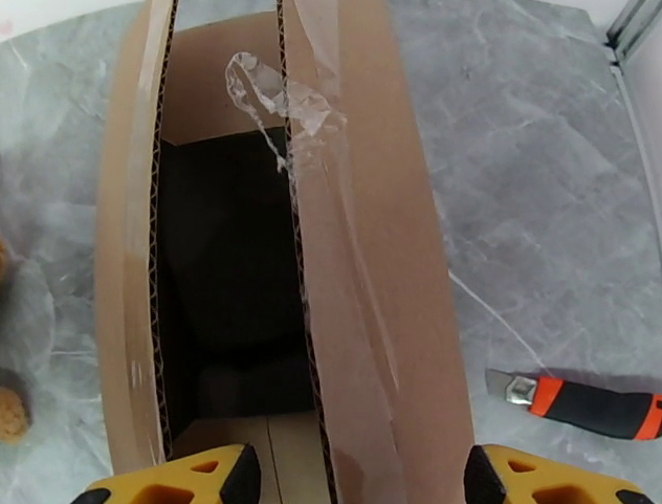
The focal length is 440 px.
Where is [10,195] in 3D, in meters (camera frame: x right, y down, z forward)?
(-0.320, -0.053, 0.342)

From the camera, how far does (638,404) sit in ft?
0.86

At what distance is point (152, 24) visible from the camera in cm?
13.2

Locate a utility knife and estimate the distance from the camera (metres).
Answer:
[583, 408], 0.272 metres

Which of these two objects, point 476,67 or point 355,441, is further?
point 476,67

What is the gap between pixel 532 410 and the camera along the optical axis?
28.2 cm

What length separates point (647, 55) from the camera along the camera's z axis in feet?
1.22

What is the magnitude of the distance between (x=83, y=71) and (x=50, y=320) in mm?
252

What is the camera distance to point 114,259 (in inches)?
4.92

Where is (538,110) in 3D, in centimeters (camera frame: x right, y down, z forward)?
(18.7, -12.8, 35.4)

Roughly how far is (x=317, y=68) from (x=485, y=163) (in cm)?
25.8

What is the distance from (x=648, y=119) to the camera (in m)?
0.39

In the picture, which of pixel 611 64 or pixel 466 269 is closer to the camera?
pixel 466 269

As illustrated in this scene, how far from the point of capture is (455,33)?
0.38m

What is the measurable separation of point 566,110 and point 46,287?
0.49 meters

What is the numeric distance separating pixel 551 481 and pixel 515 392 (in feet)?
0.83

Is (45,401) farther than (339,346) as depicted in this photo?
Yes

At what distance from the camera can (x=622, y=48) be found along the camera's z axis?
0.40 metres
